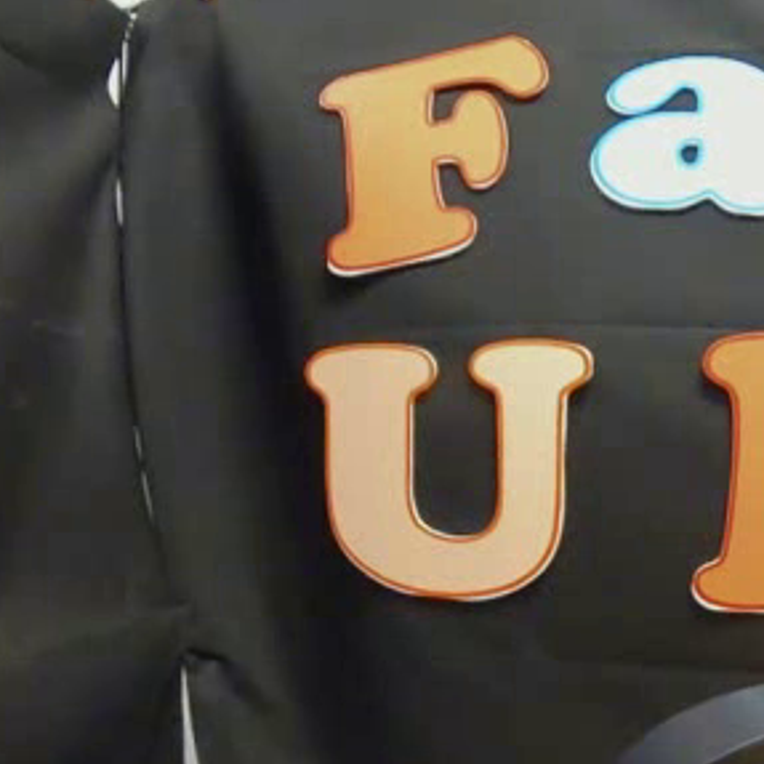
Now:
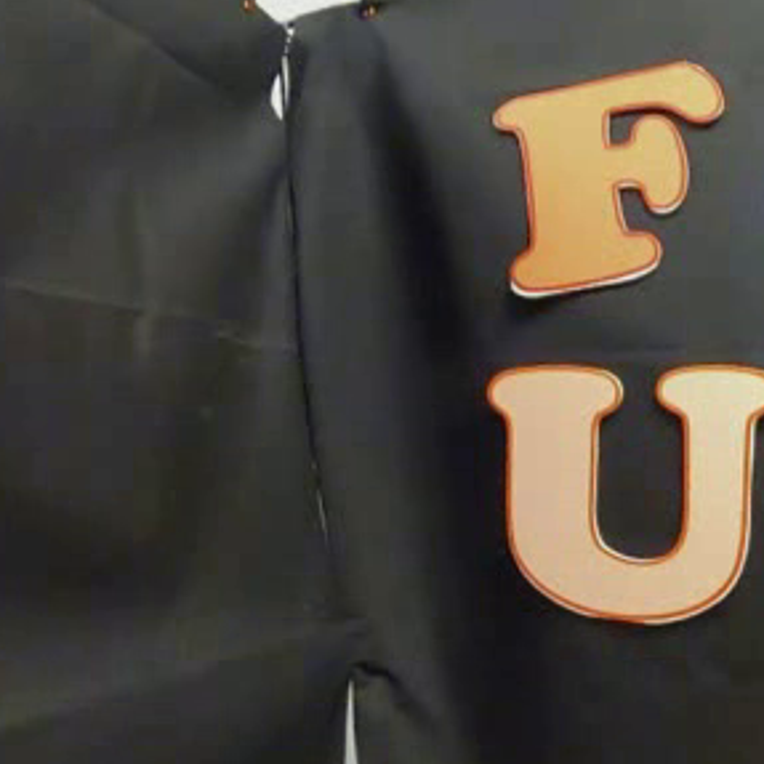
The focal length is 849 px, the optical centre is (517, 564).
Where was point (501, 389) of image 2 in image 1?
[318, 370]
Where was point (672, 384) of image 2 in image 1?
[485, 360]
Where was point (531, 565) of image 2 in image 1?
[351, 545]
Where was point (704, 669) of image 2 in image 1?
[527, 646]
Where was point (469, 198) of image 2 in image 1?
[293, 178]
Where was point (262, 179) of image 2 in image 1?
[91, 166]
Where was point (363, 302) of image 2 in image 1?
[185, 285]
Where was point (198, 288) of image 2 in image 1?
[17, 278]
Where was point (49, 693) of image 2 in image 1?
out of view
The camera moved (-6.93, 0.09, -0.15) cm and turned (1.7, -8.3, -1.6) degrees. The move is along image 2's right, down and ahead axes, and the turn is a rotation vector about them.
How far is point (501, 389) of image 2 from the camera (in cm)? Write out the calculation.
Match in image 1: (318, 370)
Lens distortion: too large to triangulate
Depth by eye: about 99.3 cm
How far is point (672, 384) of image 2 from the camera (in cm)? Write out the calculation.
Match in image 1: (485, 360)
Lens distortion: too large to triangulate
Depth by eye: about 89.7 cm
